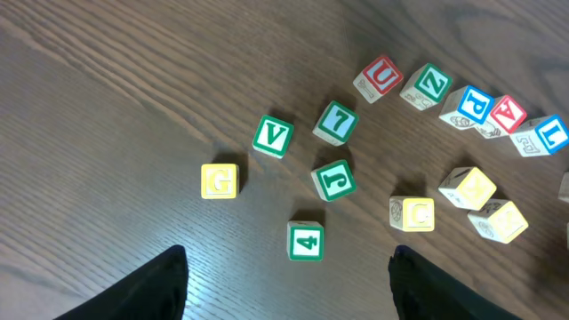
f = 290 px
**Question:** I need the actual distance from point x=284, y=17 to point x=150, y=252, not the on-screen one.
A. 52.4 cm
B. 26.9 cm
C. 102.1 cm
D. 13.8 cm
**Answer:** B

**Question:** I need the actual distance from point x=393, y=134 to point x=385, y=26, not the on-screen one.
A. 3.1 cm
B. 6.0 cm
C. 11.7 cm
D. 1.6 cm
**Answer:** C

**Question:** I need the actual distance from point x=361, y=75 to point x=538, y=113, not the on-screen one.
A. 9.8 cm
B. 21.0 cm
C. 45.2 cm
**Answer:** B

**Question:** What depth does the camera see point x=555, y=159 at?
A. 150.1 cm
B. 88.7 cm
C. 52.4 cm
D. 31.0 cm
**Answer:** D

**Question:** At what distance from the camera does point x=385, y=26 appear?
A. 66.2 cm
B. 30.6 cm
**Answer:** B

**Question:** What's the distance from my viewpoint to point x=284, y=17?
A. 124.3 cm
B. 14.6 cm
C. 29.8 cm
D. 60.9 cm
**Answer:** C

